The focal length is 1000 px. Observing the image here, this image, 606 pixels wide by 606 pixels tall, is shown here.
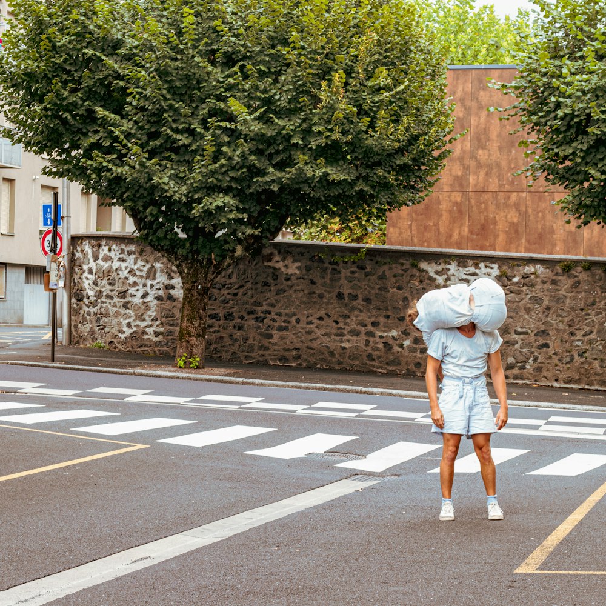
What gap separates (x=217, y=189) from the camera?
18.4m

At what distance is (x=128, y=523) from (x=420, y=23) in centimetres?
1542

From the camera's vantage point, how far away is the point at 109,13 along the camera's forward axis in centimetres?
1884

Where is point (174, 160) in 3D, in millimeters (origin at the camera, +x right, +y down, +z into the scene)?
(-2387, -2647, 18625)

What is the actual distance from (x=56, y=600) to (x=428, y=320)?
3279mm

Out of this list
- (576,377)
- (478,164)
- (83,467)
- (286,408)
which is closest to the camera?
(83,467)

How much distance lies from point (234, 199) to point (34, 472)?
1012 centimetres

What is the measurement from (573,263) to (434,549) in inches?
604

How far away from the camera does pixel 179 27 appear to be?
18.5 meters

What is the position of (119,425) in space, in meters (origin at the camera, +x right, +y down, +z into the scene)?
(-2.19, 1.46, 11.88)

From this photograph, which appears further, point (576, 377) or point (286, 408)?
point (576, 377)

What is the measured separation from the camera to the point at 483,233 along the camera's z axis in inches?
1033

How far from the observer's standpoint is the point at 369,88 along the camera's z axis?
60.7 ft

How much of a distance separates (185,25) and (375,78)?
3.57m

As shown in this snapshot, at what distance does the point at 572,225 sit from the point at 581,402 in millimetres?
9371

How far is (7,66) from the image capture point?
19234 mm

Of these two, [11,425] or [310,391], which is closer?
[11,425]

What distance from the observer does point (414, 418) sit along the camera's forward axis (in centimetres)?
1388

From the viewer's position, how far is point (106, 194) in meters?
19.4

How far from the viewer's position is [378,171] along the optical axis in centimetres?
1877

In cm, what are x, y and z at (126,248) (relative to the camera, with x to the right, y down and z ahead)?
(-417, -129, 2370)

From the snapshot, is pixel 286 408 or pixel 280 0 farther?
pixel 280 0

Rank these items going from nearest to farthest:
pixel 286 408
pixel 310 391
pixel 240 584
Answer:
pixel 240 584, pixel 286 408, pixel 310 391
